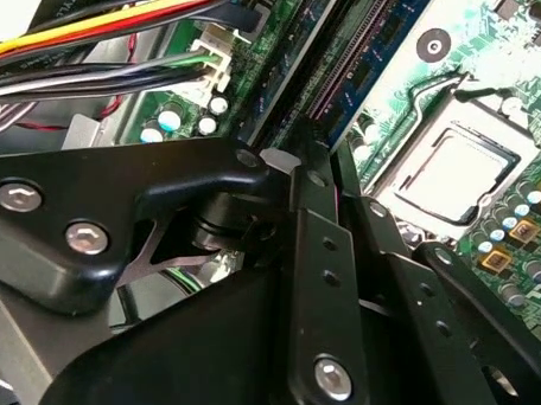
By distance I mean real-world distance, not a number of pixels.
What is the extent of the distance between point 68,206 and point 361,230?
0.07 metres

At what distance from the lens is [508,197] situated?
18.8cm

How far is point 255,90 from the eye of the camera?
0.530 feet

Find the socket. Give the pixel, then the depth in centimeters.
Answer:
(451, 173), 18.0 centimeters

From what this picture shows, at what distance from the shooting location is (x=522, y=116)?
171 millimetres

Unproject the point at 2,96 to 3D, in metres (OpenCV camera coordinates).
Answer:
(-0.062, -0.025, 0.109)

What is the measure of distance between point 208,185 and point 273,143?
75mm

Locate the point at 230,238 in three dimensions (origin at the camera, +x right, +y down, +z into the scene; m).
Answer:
(-0.009, 0.009, 0.114)

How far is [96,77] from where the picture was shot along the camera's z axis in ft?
0.37

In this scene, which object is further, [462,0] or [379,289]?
[462,0]

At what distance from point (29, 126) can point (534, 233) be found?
0.696 feet

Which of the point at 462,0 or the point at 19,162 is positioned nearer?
the point at 19,162

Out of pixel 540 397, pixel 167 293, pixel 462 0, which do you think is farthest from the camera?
pixel 167 293

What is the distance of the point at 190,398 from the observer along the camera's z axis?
63 millimetres

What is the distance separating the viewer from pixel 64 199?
0.08 meters

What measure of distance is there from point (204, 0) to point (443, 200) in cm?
12.4

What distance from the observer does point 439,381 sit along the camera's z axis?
73 mm

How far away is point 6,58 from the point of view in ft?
0.35
